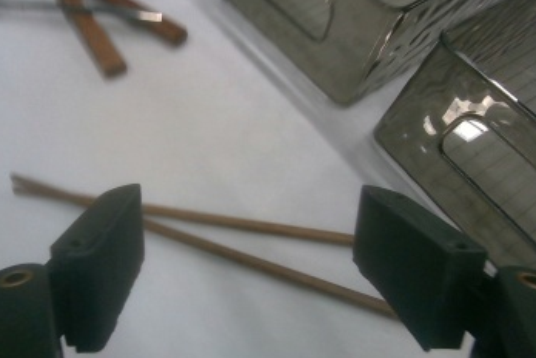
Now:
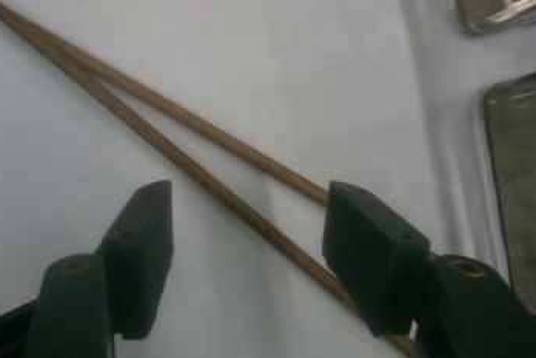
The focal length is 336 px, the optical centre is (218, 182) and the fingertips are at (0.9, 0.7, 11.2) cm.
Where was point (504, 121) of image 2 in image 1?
[395, 144]
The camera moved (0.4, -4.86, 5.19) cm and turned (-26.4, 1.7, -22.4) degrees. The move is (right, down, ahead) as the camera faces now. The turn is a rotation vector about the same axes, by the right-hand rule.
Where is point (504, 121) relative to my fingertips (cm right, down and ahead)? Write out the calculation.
Same point in image 1: (395, 144)
Lens distortion: small
With the camera's turn undone = (395, 144) rotated by (26.4, -1.7, 22.4) degrees = (436, 56)
Parallax in x = 436 - 504 = -68 px
Pixels from centre = 436 - 218 = 218 px
Depth = (focal length × move right - pixels from centre × move ahead) / parallax = (336 × 0.4 - 218 × 5.19) / (-68) = (134.4 - 1131.42) / (-68) = -997.02 / (-68) = 14.7 cm
Right of the camera ≈ 12.7 cm
Down from the camera ≈ -2.7 cm
From the fingertips = (right, down, depth) - fingertips = (12.7, -2.7, 14.7) - (0.9, 0.7, 11.2) = (11.8, -3.4, 3.5) cm
Would closing now pinch that exact spot? no
